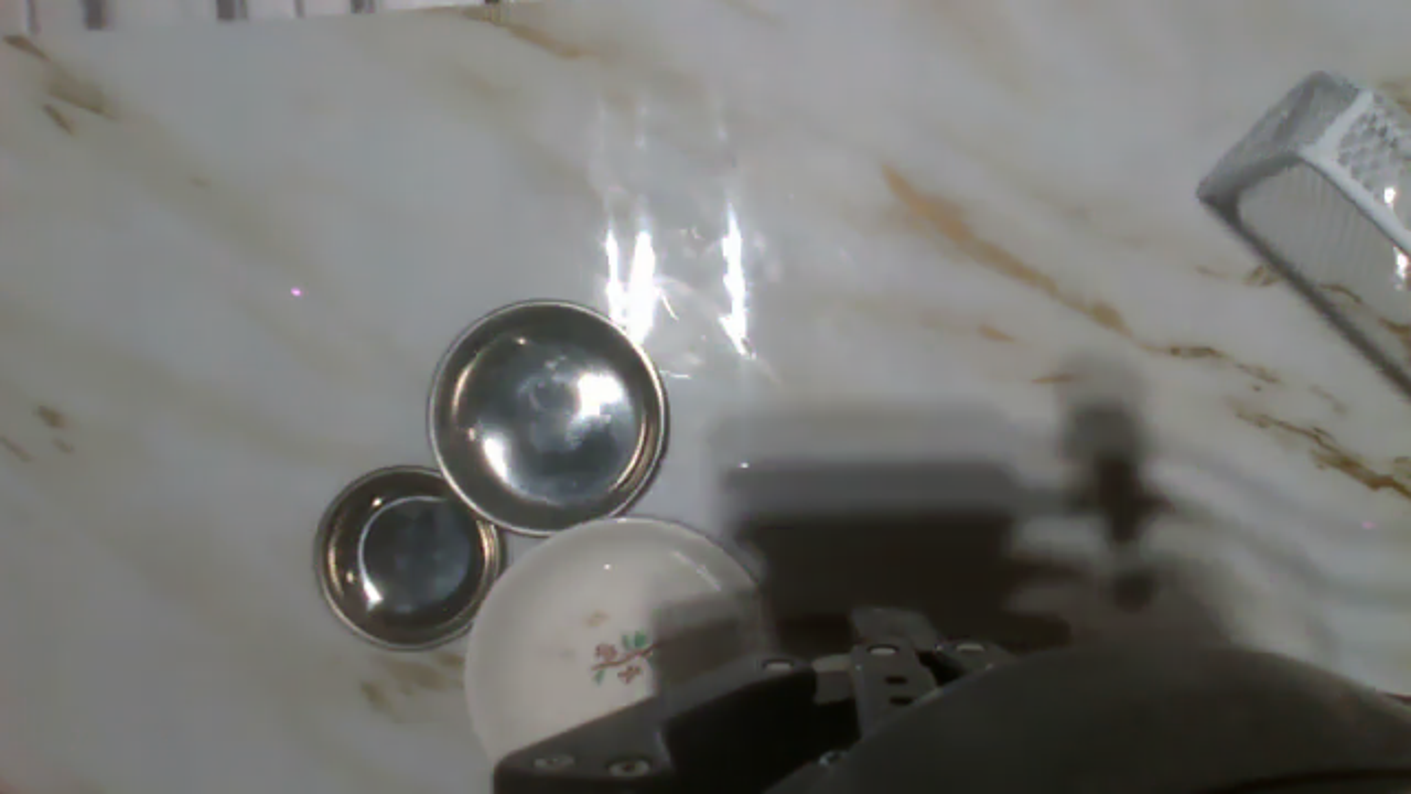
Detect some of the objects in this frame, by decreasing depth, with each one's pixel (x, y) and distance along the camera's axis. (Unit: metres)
1. round metal bowl: [400, 559]; 0.336 m
2. white floral plate: [565, 640]; 0.336 m
3. round metal bowl: [545, 417]; 0.334 m
4. metal grater: [1319, 186]; 0.331 m

